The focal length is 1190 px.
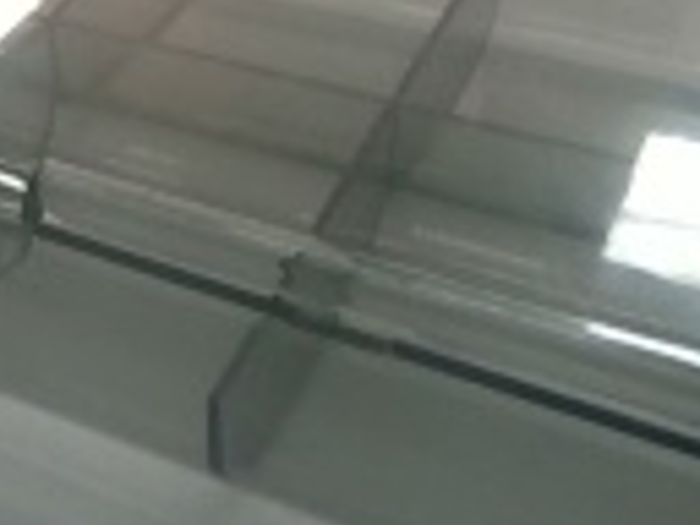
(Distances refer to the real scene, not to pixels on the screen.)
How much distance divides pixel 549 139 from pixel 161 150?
0.211 feet

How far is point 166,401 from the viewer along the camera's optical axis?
6.05 inches

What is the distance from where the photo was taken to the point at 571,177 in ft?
0.666

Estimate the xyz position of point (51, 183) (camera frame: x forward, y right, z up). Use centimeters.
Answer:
(13.0, -3.3, 0.9)

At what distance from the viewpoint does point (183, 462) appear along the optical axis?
0.161 meters

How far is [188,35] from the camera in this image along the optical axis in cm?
23.2

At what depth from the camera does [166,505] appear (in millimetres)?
156

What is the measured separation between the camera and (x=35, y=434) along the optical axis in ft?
0.532

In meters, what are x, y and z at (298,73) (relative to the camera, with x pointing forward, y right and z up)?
(0.225, -0.010, 0.035)

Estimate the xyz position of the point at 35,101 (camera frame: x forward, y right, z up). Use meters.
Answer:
(0.209, -0.056, 0.029)

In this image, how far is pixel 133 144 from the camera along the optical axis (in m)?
0.207

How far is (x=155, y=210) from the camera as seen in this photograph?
0.128 m

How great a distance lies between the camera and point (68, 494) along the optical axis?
0.510ft
